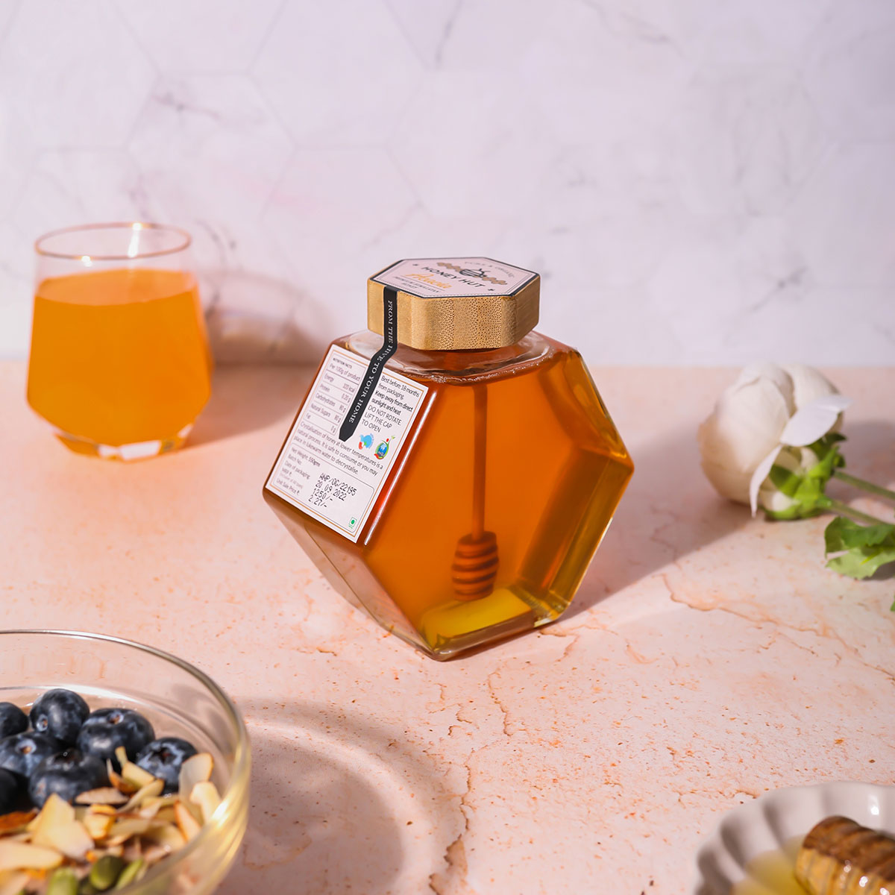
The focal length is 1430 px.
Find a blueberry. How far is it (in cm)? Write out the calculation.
Position in the image: (66, 776)
Edge pixels: (27, 787), (104, 765)
Apparent size = √((104 - 27)² + (787 - 765)²) = 80 px
Actual size ≈ 1.8 cm
Distance from the camera = focal length × actual size / apparent size = 1430 × 1.8 / 80 = 32.2 cm
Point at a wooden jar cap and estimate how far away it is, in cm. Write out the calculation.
Position in the image: (456, 303)
Edge pixels: (367, 299), (537, 304)
Apparent size = √((537 - 367)² + (304 - 299)²) = 170 px
Actual size ≈ 4.6 cm
Distance from the camera = focal length × actual size / apparent size = 1430 × 4.6 / 170 = 38.7 cm
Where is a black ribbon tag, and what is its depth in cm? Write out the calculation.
Position in the image: (374, 366)
Edge pixels: (347, 439), (395, 291)
Apparent size = √((395 - 347)² + (439 - 291)²) = 156 px
Actual size ≈ 4.4 cm
Distance from the camera = focal length × actual size / apparent size = 1430 × 4.4 / 156 = 40.3 cm
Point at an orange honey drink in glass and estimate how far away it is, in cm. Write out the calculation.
Position in the image: (117, 339)
Edge pixels: (110, 224), (126, 459)
Apparent size = √((126 - 110)² + (459 - 224)²) = 236 px
Actual size ≈ 8.7 cm
Distance from the camera = focal length × actual size / apparent size = 1430 × 8.7 / 236 = 52.7 cm
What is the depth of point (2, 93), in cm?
58.0
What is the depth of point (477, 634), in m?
0.414
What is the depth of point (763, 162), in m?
0.595
